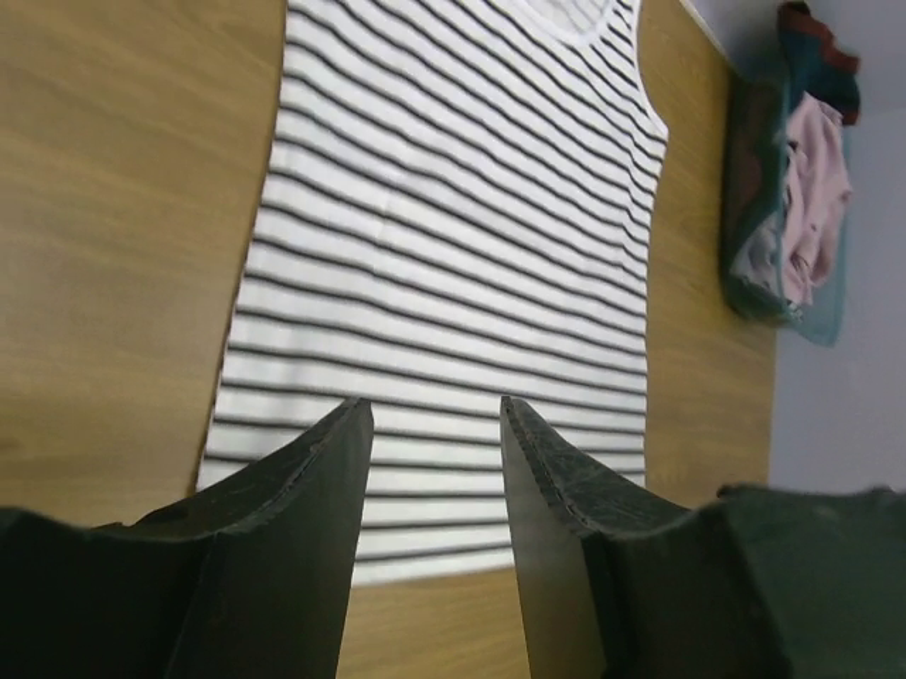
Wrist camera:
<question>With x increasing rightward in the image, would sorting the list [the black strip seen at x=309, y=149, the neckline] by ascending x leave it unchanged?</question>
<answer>yes</answer>
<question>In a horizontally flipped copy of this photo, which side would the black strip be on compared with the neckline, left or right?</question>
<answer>right</answer>
